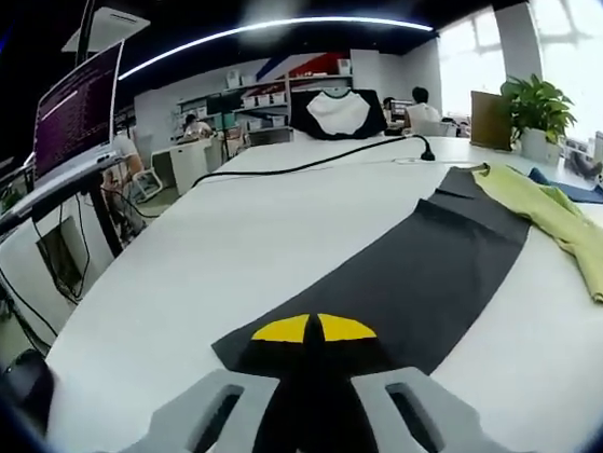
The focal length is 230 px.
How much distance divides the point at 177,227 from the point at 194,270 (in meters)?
0.119

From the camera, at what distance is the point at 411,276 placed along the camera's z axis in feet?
0.467

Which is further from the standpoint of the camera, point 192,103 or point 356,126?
point 192,103

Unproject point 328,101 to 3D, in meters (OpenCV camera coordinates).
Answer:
(0.129, -0.626, 1.015)

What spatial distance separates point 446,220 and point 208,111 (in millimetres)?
3935

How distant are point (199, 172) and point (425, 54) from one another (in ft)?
15.787

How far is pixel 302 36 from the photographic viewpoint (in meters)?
3.467

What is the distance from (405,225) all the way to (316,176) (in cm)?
22.7

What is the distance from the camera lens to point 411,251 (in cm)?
16.8

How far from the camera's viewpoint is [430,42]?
2746 mm

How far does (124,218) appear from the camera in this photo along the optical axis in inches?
57.43

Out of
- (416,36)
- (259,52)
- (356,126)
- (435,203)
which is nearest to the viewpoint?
(435,203)

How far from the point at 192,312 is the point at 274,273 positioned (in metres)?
0.068

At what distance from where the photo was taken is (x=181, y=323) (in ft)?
0.413

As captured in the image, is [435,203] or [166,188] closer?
[435,203]

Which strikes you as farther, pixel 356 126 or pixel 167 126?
pixel 167 126

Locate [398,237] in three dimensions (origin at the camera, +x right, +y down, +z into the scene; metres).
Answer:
(0.086, 0.011, 0.189)

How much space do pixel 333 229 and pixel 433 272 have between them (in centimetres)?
10.5

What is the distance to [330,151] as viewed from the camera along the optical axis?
0.642 m

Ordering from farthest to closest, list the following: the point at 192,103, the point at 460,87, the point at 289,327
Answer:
the point at 192,103 → the point at 460,87 → the point at 289,327

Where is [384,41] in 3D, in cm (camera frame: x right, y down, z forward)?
(173.9, -400.8, 345.7)

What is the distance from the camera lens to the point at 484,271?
128 millimetres

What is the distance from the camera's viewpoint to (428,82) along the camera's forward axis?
3.336 meters
